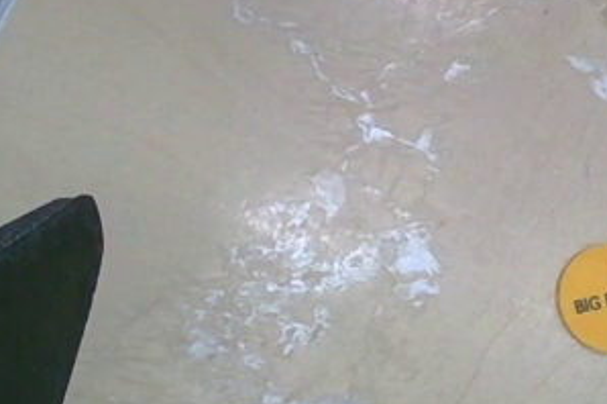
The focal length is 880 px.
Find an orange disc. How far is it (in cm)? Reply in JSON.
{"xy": [595, 298], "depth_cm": 39.2}
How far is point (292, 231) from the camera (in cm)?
40.6
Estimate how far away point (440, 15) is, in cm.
43.0
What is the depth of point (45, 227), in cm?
12.5
